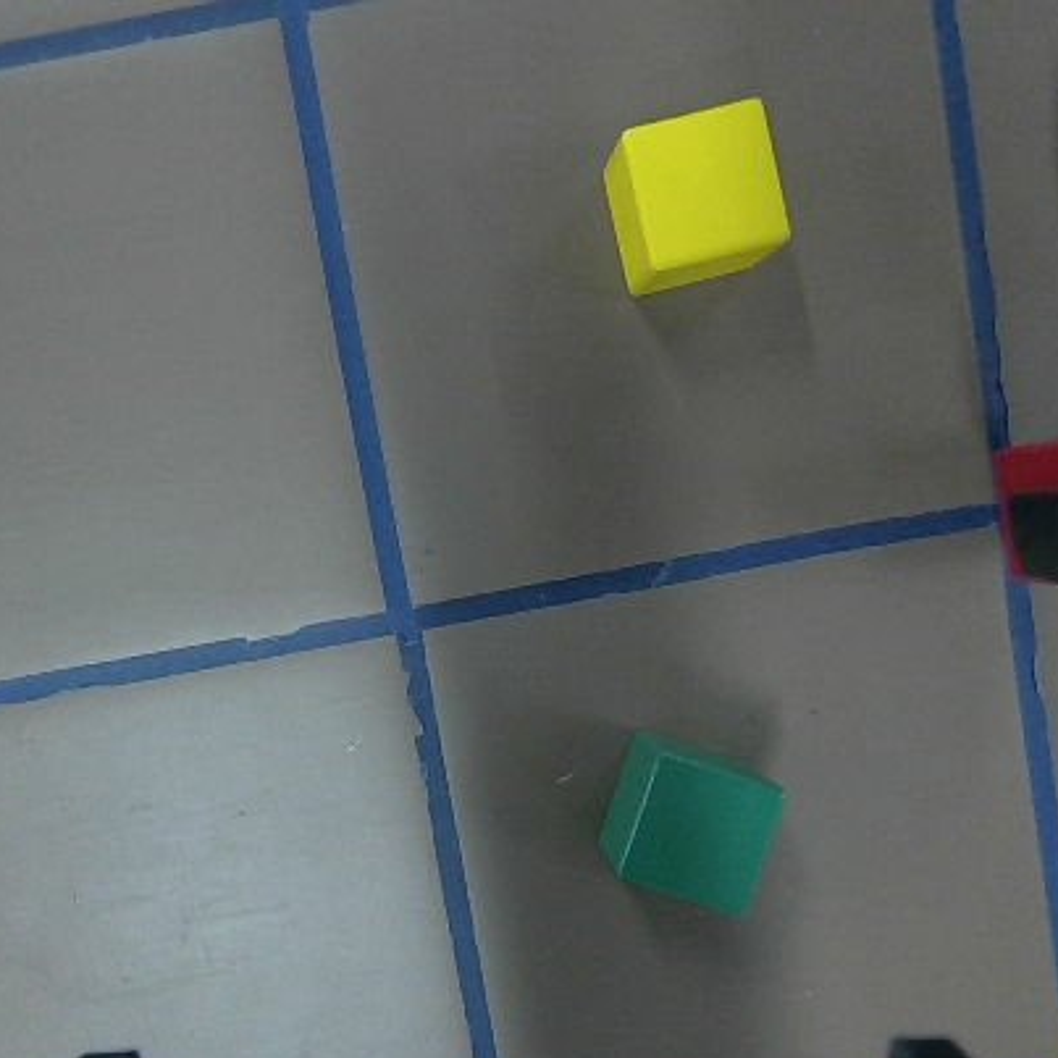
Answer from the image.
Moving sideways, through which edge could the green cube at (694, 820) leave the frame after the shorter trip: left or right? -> right
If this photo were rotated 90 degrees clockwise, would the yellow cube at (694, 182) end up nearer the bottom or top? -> bottom
